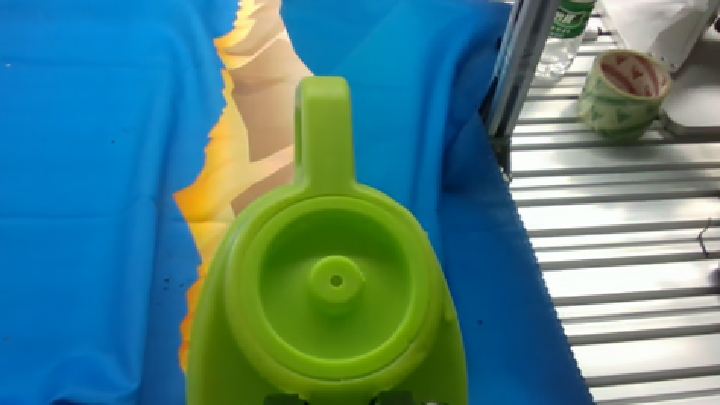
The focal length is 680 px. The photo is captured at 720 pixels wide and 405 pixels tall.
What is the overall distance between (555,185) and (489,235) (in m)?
0.110

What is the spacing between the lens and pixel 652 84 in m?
0.777

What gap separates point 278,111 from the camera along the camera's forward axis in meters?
0.759

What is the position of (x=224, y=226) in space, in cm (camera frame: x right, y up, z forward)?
(-12.9, -2.3, 64.7)

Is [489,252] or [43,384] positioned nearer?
[43,384]

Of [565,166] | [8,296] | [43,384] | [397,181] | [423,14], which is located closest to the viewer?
[43,384]

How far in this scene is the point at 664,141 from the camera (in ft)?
2.585

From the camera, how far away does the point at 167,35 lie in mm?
825

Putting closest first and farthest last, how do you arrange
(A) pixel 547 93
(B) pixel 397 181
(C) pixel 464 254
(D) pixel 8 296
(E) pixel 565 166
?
(D) pixel 8 296 → (C) pixel 464 254 → (B) pixel 397 181 → (E) pixel 565 166 → (A) pixel 547 93

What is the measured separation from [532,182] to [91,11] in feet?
1.854

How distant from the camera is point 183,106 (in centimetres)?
74.8

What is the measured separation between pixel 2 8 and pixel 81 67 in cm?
15.2

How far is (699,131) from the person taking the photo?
0.800 m

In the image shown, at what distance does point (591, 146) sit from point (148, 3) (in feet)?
1.848

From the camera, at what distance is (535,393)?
0.565 m

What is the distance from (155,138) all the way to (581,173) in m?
0.451

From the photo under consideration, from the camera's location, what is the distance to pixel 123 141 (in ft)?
2.320

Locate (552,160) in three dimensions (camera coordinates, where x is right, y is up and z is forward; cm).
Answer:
(21.0, 4.6, 75.3)

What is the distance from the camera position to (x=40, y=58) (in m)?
0.780

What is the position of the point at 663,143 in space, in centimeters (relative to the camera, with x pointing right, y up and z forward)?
(34.3, 6.7, 78.6)

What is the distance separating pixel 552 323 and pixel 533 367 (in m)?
0.051

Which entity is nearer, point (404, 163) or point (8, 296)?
point (8, 296)

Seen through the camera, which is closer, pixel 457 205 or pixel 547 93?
pixel 457 205
